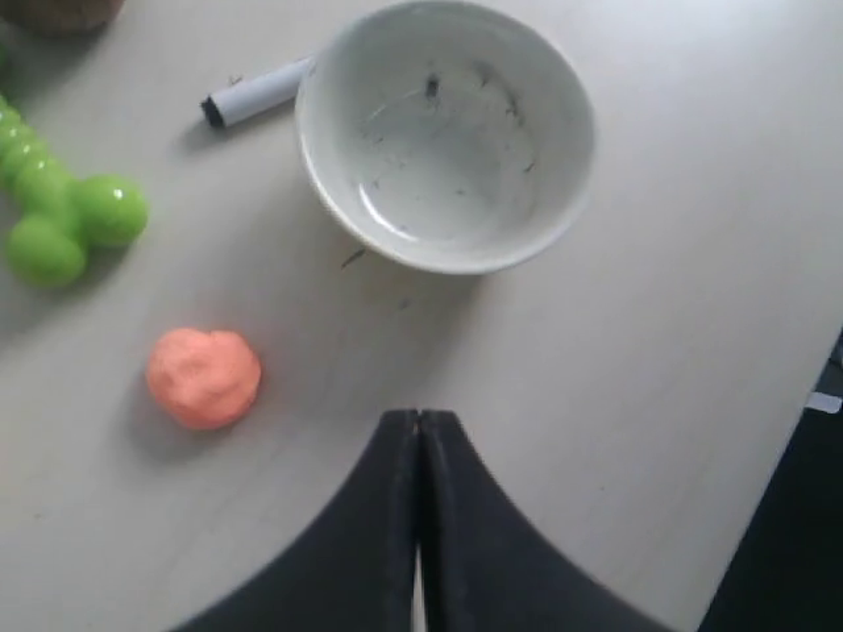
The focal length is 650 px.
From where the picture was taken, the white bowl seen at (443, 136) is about 31.3 centimeters away.
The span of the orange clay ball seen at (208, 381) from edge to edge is 4.3 centimeters.
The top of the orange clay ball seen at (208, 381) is 2.1 centimeters above the work surface.
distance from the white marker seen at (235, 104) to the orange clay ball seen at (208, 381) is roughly 12.7 centimeters
